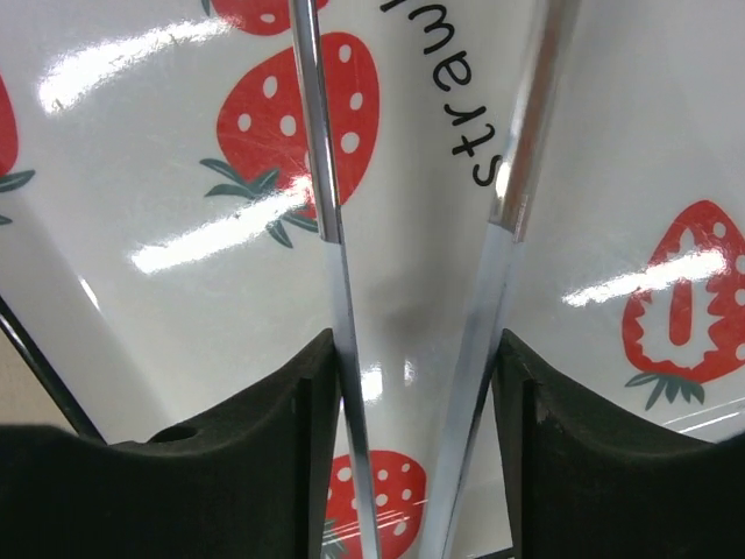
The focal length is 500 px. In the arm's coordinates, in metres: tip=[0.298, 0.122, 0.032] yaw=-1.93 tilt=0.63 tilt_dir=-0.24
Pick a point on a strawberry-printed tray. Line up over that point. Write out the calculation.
Strawberry-printed tray: pixel (714, 299)
Where the gripper would land: (423, 320)
Error right in the image ≈ 0.092 m
Error up in the image ≈ 0.009 m
Image right, in the arm's axes = (cos(yaw), sin(yaw)) = (cos(-1.93), sin(-1.93)) = (-0.352, -0.936)
Image up, in the arm's axes = (-sin(yaw), cos(yaw)) = (0.936, -0.352)
Move = error right · image right + error up · image up = 0.092 · (-0.352, -0.936) + 0.009 · (0.936, -0.352) = (-0.024, -0.089) m
Target = tip + move = (0.298, 0.122) + (-0.024, -0.089) = (0.274, 0.033) m
Distance to move = √((-0.024)² + (-0.089)²) = 0.092 m
Lined up before the move (within 0.02 m)? 0.092 ≥ 0.02, so no
